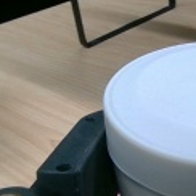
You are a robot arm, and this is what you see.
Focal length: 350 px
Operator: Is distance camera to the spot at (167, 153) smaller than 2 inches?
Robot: no
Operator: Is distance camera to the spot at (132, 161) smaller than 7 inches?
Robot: yes
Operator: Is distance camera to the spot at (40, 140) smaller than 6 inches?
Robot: no
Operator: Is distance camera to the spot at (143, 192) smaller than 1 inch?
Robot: no
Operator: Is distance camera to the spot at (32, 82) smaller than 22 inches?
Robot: yes
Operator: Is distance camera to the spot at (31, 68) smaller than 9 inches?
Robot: no
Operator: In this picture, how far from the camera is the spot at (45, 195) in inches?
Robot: Seen from the camera, the spot at (45, 195) lies at a depth of 3 inches.
